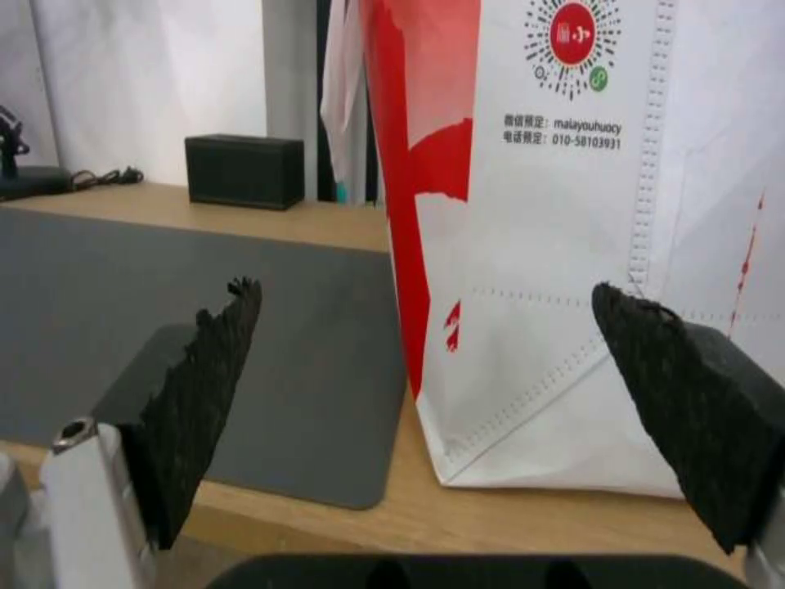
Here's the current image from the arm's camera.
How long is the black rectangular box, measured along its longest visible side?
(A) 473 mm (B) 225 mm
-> B
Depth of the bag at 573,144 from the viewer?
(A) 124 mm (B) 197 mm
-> B
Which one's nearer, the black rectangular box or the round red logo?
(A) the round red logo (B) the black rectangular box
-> A
